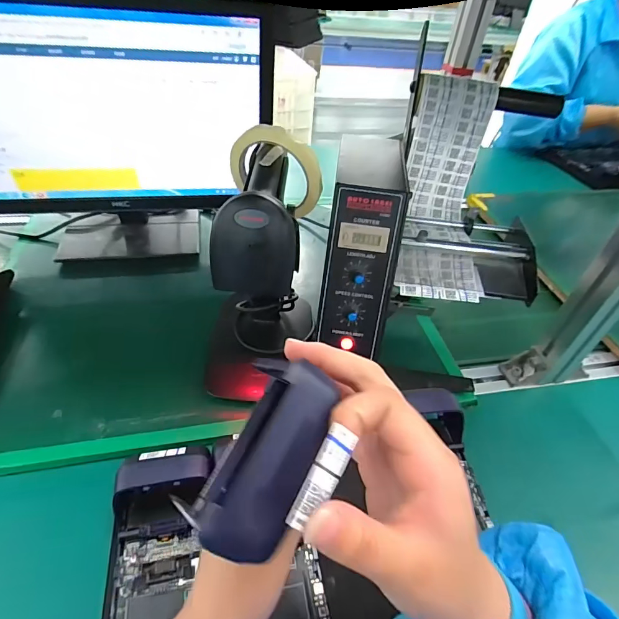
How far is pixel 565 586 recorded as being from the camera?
0.194 meters

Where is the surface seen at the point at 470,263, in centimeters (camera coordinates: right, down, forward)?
(17.4, -5.0, 42.9)

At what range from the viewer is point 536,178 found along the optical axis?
1.210 metres

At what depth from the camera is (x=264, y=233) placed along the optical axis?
305 mm

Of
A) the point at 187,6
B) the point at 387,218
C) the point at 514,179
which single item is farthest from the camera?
the point at 514,179

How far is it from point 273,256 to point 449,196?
10.50 inches

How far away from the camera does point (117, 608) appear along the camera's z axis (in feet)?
1.008

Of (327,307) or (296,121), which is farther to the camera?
(296,121)

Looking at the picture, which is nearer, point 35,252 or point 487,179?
point 35,252

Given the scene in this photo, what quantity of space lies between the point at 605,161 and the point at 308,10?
3.948ft

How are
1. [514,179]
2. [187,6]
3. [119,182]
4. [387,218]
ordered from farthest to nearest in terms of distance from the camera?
[514,179] → [119,182] → [187,6] → [387,218]

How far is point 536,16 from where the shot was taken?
1842 mm

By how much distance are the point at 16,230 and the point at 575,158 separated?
132.1 cm

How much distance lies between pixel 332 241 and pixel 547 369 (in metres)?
0.335

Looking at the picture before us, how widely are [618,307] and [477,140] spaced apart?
23.7 centimetres

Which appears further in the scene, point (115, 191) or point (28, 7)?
point (115, 191)

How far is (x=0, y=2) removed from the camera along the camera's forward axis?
40.0cm

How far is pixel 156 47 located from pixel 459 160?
367 mm

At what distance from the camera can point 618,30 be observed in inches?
39.66

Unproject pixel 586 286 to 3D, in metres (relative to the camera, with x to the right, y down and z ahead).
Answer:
(0.308, -0.026, 0.442)

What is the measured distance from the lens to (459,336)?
58.1 centimetres

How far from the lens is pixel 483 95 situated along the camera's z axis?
429 millimetres

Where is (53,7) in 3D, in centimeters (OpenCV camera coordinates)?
(-26.1, -30.7, 40.6)
